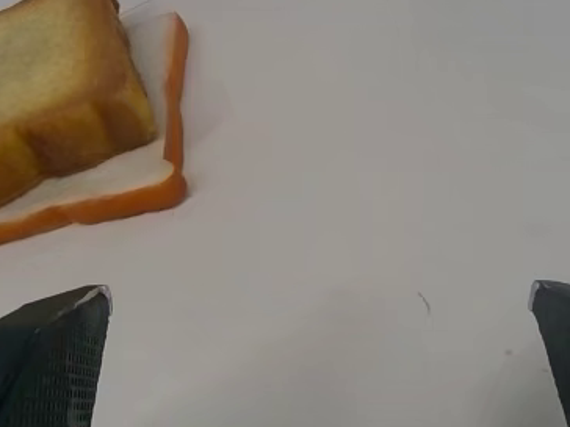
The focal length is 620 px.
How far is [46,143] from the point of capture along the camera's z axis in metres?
0.201

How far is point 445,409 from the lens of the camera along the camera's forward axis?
0.128 metres

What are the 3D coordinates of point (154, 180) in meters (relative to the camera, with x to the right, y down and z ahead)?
(-0.041, -0.010, 0.196)

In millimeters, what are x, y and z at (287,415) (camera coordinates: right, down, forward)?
(1, 45, 136)

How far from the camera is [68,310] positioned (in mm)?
83

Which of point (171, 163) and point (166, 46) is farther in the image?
point (166, 46)

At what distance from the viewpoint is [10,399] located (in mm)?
63

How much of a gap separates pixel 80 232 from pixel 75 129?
0.111 feet

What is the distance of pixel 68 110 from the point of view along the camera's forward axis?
0.653 feet

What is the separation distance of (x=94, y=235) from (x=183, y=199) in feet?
0.103

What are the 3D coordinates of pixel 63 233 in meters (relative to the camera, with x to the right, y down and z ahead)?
(-0.074, 0.007, 0.206)

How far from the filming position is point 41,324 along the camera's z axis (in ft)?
0.246

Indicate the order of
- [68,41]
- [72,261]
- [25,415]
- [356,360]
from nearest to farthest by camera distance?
[25,415]
[356,360]
[72,261]
[68,41]

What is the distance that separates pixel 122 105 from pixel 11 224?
0.177 feet

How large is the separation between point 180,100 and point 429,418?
162 millimetres

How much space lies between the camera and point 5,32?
0.254 m

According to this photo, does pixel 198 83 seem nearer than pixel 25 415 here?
No

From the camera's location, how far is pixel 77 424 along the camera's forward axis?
83 millimetres

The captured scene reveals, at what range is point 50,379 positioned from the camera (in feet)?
0.243

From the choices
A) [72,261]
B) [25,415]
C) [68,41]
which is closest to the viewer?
[25,415]

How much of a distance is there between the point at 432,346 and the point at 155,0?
239mm

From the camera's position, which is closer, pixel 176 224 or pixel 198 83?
pixel 176 224

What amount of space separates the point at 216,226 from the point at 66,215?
52 millimetres
